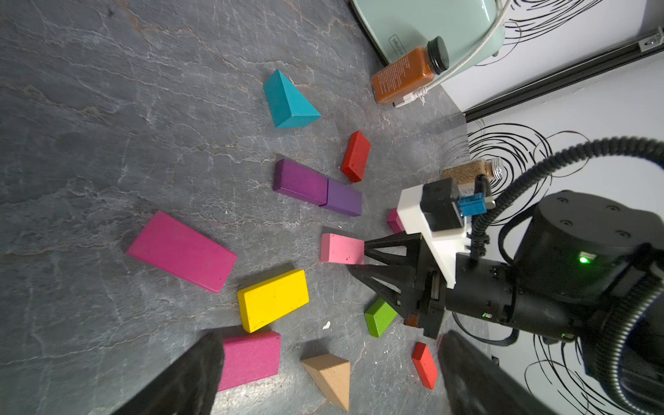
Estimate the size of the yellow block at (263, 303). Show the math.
Real size ≈ 6.0 cm
Edges: (240, 313), (307, 287)
Size in the image = √((307 − 240)² + (313 − 287)²) = 72 px
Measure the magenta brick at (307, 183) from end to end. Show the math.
Real size ≈ 6.0 cm
Edges: (274, 173), (327, 190)
Size in the image = √((327 − 274)² + (190 − 173)²) = 56 px
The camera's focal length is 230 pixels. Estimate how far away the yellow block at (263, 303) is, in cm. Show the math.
Distance from the camera = focal length × real size ÷ size in the image = 230 × 6.0 ÷ 72 = 19.2 cm
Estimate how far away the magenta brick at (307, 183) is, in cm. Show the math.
Distance from the camera = focal length × real size ÷ size in the image = 230 × 6.0 ÷ 56 = 24.6 cm
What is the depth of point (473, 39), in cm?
34.1
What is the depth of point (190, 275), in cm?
15.6
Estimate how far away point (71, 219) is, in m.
0.131
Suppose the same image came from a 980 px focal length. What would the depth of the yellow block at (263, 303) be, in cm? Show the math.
Distance from the camera = focal length × real size ÷ size in the image = 980 × 6.0 ÷ 72 = 81.7 cm
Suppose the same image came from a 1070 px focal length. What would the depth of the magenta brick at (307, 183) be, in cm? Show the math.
Distance from the camera = focal length × real size ÷ size in the image = 1070 × 6.0 ÷ 56 = 114.6 cm
